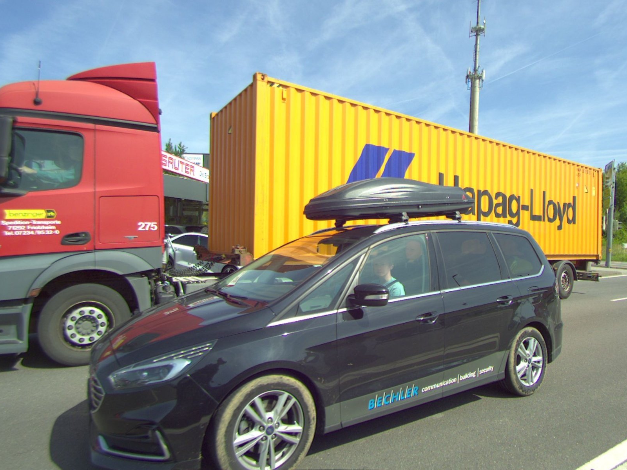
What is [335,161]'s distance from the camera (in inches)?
266

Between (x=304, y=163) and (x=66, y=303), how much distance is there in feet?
12.6

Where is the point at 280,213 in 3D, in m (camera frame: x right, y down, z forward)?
(-0.56, -0.36, 6.76)

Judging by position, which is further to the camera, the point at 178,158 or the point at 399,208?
the point at 178,158

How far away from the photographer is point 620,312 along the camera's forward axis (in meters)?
8.43

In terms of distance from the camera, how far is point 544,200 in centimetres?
1054

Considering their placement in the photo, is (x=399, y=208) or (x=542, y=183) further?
(x=542, y=183)

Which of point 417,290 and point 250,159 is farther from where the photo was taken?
point 250,159

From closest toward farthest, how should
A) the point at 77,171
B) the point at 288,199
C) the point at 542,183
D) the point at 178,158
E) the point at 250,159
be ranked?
the point at 77,171, the point at 178,158, the point at 288,199, the point at 250,159, the point at 542,183

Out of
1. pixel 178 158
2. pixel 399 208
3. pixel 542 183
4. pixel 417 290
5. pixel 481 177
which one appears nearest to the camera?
pixel 417 290

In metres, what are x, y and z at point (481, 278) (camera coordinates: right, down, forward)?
(1.82, 0.45, 4.08)

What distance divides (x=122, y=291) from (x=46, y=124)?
85.8 inches

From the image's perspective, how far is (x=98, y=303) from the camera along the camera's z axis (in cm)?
495

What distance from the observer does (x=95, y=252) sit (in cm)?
503

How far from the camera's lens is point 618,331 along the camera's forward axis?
20.9ft

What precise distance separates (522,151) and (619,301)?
4705 mm

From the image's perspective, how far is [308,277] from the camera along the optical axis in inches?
174

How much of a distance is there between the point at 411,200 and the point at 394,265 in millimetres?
864

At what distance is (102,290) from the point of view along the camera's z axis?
4.98 meters

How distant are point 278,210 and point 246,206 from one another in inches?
59.7

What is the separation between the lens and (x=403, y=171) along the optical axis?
7605 millimetres

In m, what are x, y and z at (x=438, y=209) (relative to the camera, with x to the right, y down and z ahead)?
(1.32, -0.26, 3.98)

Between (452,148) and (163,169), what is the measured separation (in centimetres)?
607
